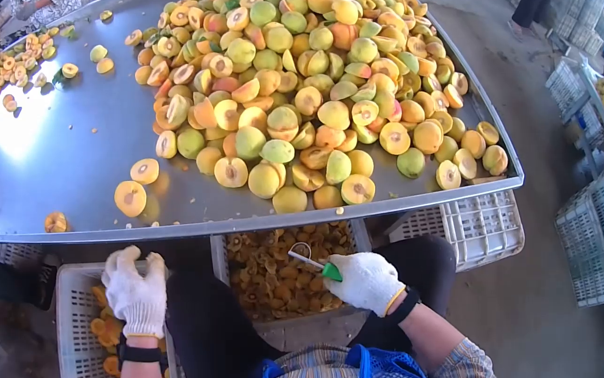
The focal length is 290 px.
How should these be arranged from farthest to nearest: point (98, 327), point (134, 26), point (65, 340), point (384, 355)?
point (134, 26)
point (98, 327)
point (65, 340)
point (384, 355)

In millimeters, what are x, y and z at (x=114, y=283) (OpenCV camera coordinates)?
(-265, 142, 339)

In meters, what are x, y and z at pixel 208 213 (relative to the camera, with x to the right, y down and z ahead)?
(-0.177, 0.048, 0.531)

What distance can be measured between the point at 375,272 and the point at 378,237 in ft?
1.868

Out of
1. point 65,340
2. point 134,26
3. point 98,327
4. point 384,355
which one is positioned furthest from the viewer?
point 134,26

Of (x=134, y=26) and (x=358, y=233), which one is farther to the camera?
(x=134, y=26)

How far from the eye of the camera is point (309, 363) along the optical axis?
39.5 centimetres

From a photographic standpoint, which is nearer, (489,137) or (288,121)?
(288,121)

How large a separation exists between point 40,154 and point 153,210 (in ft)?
1.551

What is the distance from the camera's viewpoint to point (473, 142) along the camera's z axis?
0.587m

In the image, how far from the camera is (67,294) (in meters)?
0.556

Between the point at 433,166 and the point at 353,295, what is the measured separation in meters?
0.359

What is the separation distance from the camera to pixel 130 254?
1.266 feet

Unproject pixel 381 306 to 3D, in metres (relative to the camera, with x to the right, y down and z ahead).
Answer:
(0.123, 0.171, 0.391)

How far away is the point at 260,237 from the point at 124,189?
0.366 m

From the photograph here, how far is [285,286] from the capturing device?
2.134 feet

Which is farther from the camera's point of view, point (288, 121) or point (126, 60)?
point (126, 60)

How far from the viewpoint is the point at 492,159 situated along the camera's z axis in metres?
0.568

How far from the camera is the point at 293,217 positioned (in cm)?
48.3

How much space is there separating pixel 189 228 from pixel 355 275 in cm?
28.2

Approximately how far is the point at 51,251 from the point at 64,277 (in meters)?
0.351

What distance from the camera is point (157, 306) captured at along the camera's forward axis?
34.0cm

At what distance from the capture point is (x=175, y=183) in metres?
0.558
